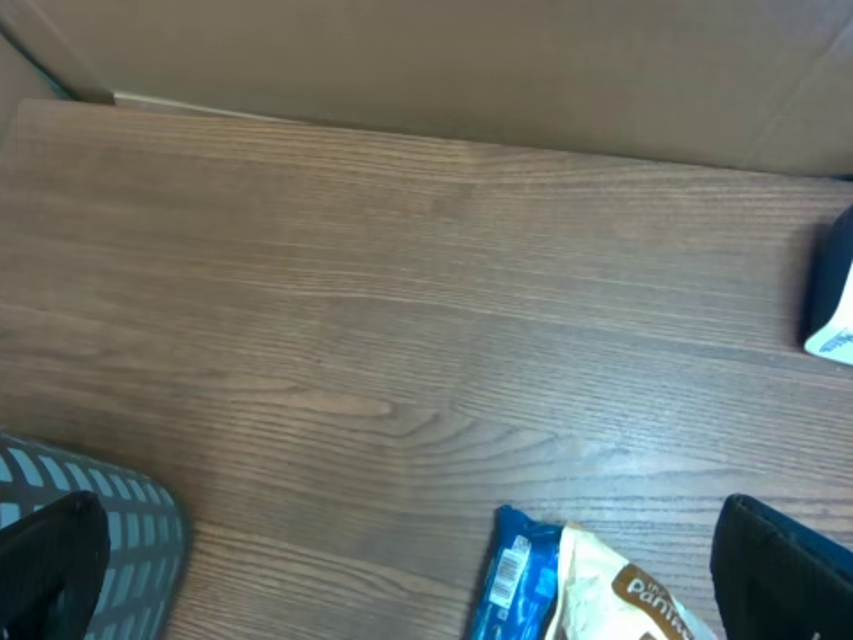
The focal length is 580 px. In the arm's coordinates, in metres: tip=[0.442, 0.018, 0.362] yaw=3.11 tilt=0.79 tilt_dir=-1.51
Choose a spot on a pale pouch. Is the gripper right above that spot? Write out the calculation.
Pale pouch: pixel (617, 605)
Spot straight below the gripper: (447, 520)
Error right in the picture ≈ 0.114 m
Error up in the picture ≈ -0.053 m
Picture right, in the arm's axes = (cos(yaw), sin(yaw)) = (cos(3.11), sin(3.11)) = (-1.000, 0.032)
Picture up, in the arm's axes = (-sin(yaw), cos(yaw)) = (-0.032, -1.000)
Move = error right * picture right + error up * picture up = 0.114 * (-1.000, 0.032) + (-0.053) * (-0.032, -1.000) = (-0.112, 0.057) m
Goal = tip + move = (0.442, 0.018) + (-0.112, 0.057) = (0.330, 0.075) m
Length of the move = sqrt((-0.112)^2 + 0.057^2) = 0.126 m
Lined up (within 0.02 m)? 0.126 >= 0.02, so no
